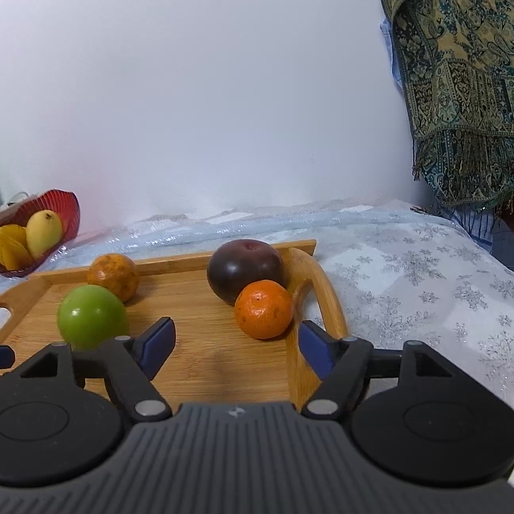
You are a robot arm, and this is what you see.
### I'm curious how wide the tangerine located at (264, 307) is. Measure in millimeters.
40 mm

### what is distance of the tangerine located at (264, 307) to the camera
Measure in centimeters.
19.3 cm

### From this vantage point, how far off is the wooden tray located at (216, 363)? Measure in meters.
0.194 m

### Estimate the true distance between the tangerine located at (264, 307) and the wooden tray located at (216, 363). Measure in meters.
0.052 m

